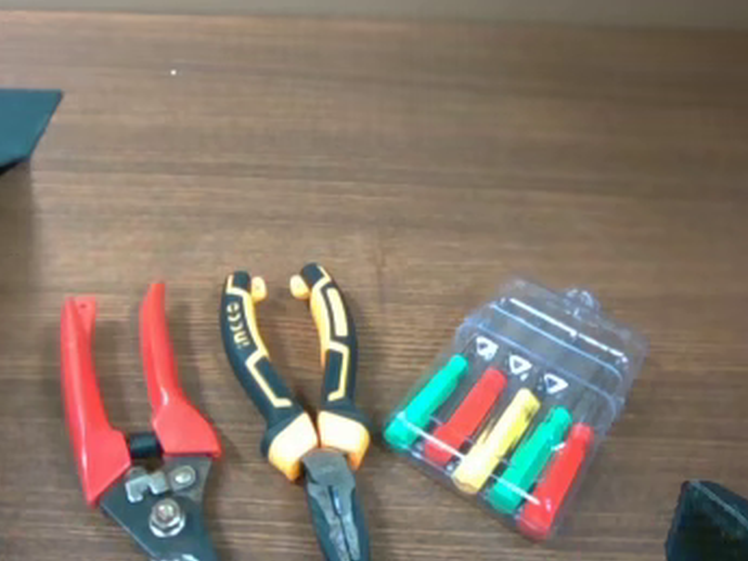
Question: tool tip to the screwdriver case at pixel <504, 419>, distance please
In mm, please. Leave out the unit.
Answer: 198

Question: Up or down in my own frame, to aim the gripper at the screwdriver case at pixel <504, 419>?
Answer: down

